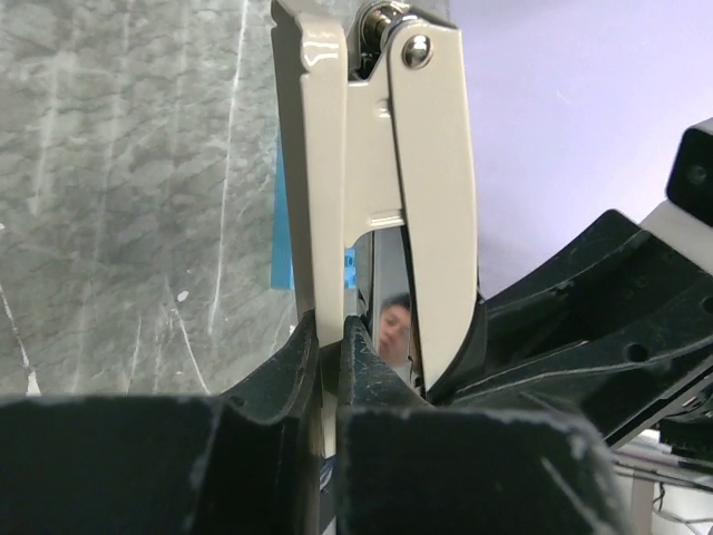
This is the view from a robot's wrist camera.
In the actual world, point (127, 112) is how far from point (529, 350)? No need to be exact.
24 cm
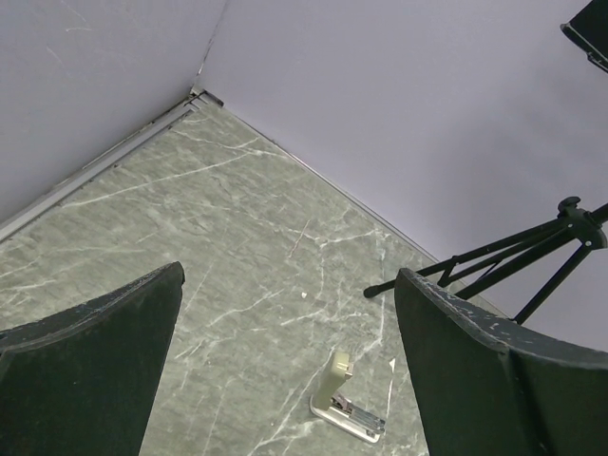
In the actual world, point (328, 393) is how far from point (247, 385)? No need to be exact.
10 cm
